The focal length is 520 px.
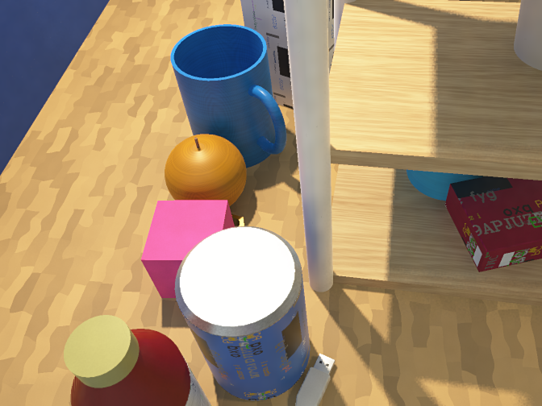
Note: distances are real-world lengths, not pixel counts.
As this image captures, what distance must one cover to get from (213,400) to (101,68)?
43.5 centimetres

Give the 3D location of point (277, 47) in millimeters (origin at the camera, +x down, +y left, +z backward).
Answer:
(-151, -7, -502)

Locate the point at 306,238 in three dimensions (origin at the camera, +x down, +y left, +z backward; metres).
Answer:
(0.025, -0.025, -0.361)

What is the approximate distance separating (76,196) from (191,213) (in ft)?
0.527

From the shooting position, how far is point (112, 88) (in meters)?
0.608

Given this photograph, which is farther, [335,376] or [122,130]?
[122,130]

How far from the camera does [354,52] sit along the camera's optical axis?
1.167 ft

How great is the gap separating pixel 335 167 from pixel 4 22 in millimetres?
358

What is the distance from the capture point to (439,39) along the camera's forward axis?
35.6cm

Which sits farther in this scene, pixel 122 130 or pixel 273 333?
pixel 122 130

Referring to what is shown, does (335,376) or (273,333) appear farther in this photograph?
(335,376)

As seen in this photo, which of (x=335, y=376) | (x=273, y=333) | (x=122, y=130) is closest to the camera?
(x=273, y=333)

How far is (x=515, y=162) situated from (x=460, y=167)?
0.096 ft

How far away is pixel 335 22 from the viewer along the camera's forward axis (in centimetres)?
41.7

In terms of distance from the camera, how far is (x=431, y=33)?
1.188ft

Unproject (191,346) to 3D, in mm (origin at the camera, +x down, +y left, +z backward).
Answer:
(108, 59, -392)

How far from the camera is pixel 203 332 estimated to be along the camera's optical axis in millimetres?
285

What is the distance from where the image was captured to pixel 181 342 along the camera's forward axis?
15.56 inches

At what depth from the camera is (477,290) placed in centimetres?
38.2

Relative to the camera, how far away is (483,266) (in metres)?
0.384

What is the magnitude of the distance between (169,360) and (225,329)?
32 mm

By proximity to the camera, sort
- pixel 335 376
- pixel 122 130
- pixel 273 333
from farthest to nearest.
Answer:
pixel 122 130
pixel 335 376
pixel 273 333

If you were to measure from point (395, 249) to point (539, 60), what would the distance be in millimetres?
174
